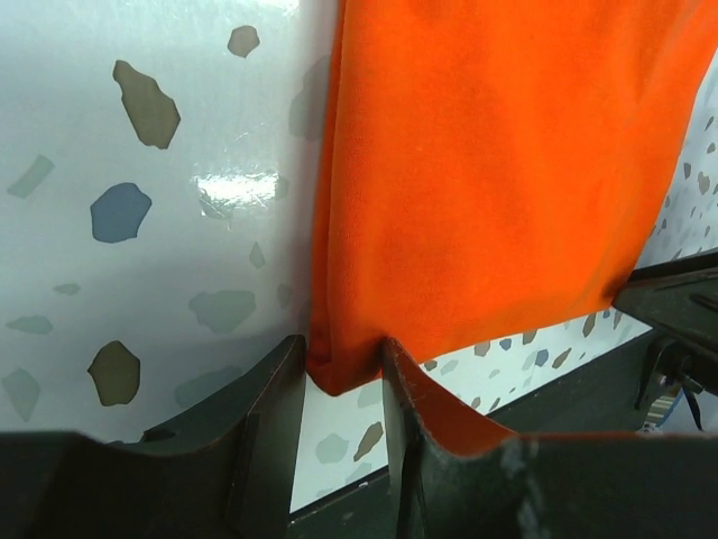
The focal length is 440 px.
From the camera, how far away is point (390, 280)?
0.14 meters

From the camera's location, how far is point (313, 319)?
0.487ft

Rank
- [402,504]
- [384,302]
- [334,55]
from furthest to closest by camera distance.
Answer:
1. [384,302]
2. [334,55]
3. [402,504]

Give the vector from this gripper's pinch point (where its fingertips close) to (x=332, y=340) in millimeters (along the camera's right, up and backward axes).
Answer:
(-3, 2, 5)

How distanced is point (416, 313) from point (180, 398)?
3.19 inches

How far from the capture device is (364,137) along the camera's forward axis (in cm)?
12.2

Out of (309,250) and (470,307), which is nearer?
(309,250)

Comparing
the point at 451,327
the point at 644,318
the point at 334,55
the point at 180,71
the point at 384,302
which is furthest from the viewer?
the point at 644,318

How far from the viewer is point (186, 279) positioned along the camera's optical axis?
0.12 metres

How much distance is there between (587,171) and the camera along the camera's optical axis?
0.18 metres

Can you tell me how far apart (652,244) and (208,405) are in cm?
31.5

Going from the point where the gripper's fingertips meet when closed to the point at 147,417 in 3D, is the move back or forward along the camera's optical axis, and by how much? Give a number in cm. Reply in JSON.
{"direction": "back", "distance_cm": 1.9}

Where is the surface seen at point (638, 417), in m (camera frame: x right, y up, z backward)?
(0.265, -0.140, -0.420)

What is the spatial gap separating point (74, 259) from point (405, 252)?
0.09m

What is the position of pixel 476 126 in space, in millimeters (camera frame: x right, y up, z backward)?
(36, 48, -142)

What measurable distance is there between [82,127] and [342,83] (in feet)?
0.21

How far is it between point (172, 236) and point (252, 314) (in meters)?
0.04

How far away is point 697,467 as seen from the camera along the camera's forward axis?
3.3cm

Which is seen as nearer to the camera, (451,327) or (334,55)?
(334,55)

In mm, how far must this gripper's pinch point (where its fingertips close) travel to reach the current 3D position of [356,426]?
56

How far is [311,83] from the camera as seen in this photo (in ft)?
0.40

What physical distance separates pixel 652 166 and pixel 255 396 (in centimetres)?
22.7

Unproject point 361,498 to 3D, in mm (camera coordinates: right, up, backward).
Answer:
(-2, -106, -204)

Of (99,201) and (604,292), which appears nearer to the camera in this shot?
(99,201)

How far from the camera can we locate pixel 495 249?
0.17m

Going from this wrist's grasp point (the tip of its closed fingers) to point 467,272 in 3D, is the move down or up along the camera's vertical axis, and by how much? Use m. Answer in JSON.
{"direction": "up", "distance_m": 0.025}

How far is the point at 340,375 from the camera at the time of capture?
148 millimetres
